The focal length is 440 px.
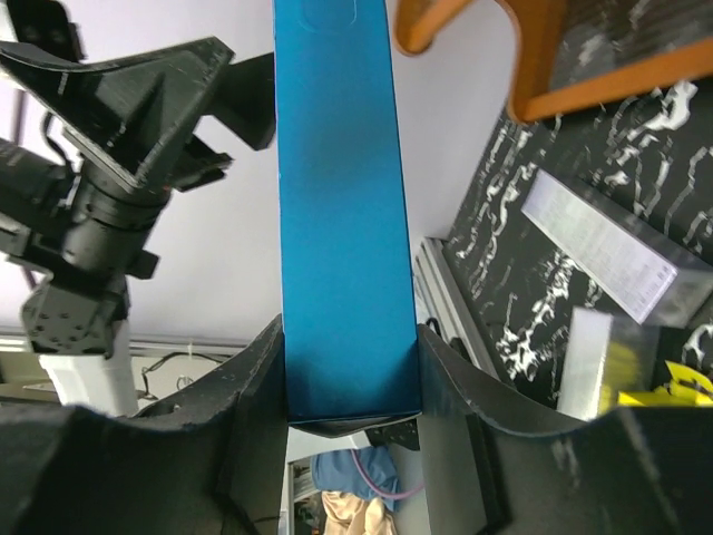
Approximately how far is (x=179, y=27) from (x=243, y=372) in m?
0.536

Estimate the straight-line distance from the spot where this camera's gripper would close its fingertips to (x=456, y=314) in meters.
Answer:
0.469

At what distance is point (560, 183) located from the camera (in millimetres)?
369

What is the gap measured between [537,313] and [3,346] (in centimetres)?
86.5

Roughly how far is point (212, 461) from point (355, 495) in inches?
30.77

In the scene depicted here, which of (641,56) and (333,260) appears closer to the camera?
(333,260)

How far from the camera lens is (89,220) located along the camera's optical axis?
292 millimetres

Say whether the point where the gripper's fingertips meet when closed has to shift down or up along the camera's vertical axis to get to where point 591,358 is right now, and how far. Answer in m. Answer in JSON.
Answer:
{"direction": "down", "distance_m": 0.042}

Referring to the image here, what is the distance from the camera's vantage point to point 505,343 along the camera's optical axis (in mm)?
489

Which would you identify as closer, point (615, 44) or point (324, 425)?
point (324, 425)

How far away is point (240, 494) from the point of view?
7.6cm

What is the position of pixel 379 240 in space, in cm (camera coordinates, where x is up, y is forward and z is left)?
(0.9, 12.8, -0.5)

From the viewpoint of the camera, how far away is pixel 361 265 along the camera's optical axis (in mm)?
126

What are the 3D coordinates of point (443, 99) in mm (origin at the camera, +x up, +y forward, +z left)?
(237, 596, -114)

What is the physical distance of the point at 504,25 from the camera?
54.4 cm

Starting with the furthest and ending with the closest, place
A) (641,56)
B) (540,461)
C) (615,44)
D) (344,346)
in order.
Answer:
(615,44) → (641,56) → (344,346) → (540,461)

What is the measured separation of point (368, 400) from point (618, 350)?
25.2 centimetres

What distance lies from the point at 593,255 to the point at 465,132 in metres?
0.363

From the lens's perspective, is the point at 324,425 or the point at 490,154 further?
the point at 490,154

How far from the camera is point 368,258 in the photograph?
12.6 cm

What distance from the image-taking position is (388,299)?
0.124 metres

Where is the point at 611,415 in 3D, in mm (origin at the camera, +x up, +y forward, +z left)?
(-12, 37, -22)

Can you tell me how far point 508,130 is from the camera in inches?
20.62

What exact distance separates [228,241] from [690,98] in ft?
1.938

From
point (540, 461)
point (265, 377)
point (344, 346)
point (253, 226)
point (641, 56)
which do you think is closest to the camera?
point (540, 461)

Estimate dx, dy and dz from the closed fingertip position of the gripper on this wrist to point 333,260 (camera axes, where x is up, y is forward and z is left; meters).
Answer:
(0.023, -0.024, 0.006)

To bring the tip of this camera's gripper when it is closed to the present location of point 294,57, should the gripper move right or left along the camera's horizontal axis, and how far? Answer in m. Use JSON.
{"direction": "left", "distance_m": 0.019}
